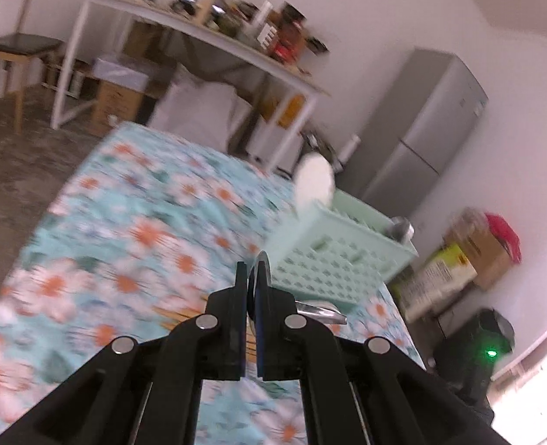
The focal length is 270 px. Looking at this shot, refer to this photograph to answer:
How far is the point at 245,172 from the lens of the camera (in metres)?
0.49

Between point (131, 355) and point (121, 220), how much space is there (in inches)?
9.73

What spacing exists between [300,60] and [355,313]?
7.052 ft

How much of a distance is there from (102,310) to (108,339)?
26 mm

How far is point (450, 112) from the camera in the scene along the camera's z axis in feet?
5.53

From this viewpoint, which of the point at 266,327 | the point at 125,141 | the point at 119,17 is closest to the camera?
the point at 266,327

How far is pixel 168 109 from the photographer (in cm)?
126.7

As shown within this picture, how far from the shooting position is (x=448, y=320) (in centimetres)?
155.1

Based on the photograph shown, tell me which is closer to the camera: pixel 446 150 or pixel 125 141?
pixel 125 141

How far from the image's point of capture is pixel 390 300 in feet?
1.57

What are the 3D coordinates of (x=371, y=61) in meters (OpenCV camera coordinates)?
(0.913, -1.411, 1.975)

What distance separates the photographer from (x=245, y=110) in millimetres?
1546

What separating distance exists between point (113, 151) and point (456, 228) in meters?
1.88

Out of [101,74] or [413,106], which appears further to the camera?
[413,106]

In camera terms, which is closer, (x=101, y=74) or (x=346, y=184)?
(x=101, y=74)

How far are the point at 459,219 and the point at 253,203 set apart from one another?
1.69 metres

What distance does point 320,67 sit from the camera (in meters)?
1.99

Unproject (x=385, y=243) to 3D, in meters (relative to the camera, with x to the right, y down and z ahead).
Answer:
(0.134, 0.026, 0.300)

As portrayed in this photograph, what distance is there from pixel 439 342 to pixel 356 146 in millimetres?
1799

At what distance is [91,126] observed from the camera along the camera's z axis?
3.579 feet

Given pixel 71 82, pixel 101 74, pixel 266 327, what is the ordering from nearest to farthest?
pixel 266 327
pixel 101 74
pixel 71 82

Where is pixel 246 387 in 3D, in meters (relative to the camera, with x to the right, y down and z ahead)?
(-0.021, 0.152, 0.212)

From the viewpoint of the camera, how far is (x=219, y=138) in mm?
1567
